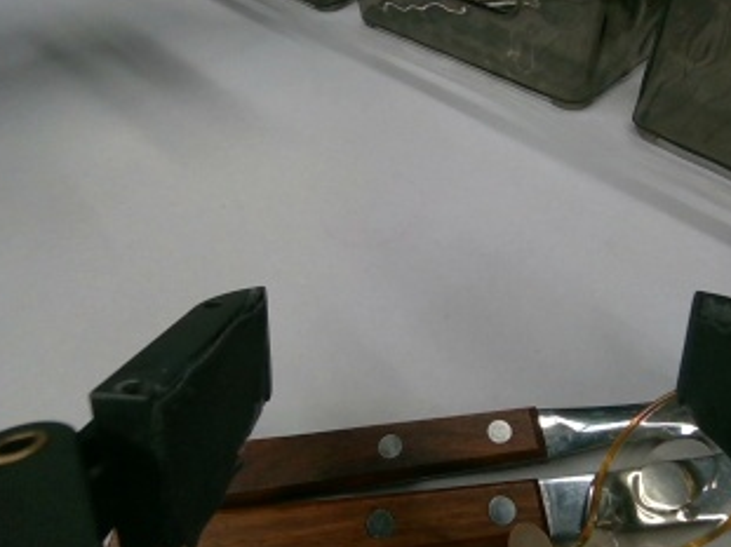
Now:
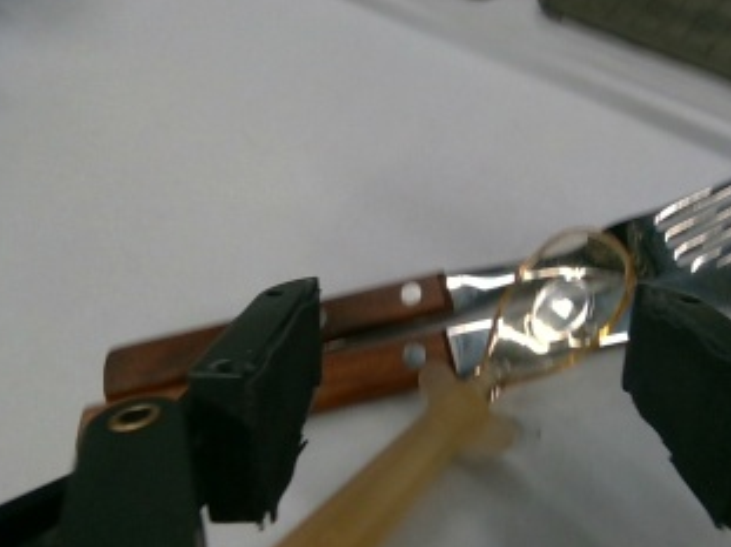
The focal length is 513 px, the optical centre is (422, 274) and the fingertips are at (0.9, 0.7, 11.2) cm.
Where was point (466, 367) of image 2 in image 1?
[561, 530]
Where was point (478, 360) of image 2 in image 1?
[575, 523]
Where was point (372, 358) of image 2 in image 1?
[452, 506]
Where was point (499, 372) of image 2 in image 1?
out of view
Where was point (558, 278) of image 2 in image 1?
[677, 436]
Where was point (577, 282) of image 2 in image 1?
[700, 440]
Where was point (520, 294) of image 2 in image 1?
[629, 448]
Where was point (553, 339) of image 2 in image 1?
[668, 510]
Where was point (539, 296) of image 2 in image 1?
[651, 455]
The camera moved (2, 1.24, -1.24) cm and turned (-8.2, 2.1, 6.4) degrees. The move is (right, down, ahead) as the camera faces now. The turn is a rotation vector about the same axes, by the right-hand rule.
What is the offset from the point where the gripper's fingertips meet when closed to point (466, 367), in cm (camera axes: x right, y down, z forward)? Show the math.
In image 1: (561, 530)
Lens distortion: small
With the camera's turn undone = (561, 530) rotated by (8.2, -2.1, -6.4) degrees = (556, 427)
Disparity in x = 556 - 466 = 90 px
Pixels from centre = 556 - 422 = 134 px
Depth = (focal length × move right - pixels from centre × move ahead) / disparity = (513 × 2 - 134 × (-1.24)) / 90 = (1026 - (-166.16)) / 90 = 1192.16 / 90 = 13.2 cm
Right of the camera = (x - centre x) × depth / focal length = (466 - 422) × 13.2 / 513 = 1.1 cm
Down from the camera = (y - centre y) × depth / focal length = (367 - 274) × 13.2 / 513 = 2.4 cm
From the fingertips = (right, down, depth) - fingertips = (1.1, 2.4, 13.2) - (0.9, 0.7, 11.2) = (0.2, 1.7, 2.0) cm
Between the fingers? no
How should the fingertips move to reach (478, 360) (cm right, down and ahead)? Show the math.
In image 1: (575, 523)
Lens distortion: small
With the camera's turn undone = (575, 523) rotated by (8.2, -2.1, -6.4) degrees = (568, 420)
Disparity in x = 568 - 478 = 90 px
Pixels from centre = 568 - 422 = 146 px
Depth = (focal length × move right - pixels from centre × move ahead) / disparity = (513 × 2 - 146 × (-1.24)) / 90 = (1026 - (-181.04)) / 90 = 1207.04 / 90 = 13.4 cm
Right of the camera = (x - centre x) × depth / focal length = (478 - 422) × 13.4 / 513 = 1.5 cm
Down from the camera = (y - centre y) × depth / focal length = (360 - 274) × 13.4 / 513 = 2.2 cm
From the fingertips = (right, down, depth) - fingertips = (1.5, 2.2, 13.4) - (0.9, 0.7, 11.2) = (0.6, 1.5, 2.2) cm
Between the fingers? no
